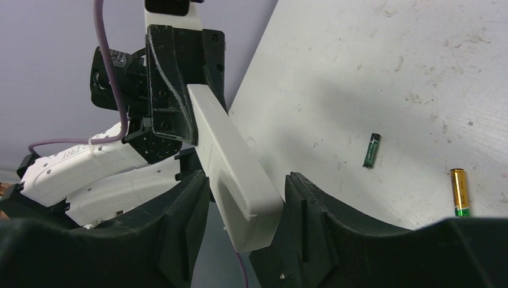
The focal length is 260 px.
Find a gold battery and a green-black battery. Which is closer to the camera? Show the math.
Gold battery: at (459, 182), depth ≈ 22.9 cm
Green-black battery: at (376, 137), depth ≈ 31.3 cm
Compare the depths: 22.9 < 31.3
Closer to the camera: gold battery
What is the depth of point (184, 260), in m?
0.100
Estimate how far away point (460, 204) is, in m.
0.225
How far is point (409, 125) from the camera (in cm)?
28.8
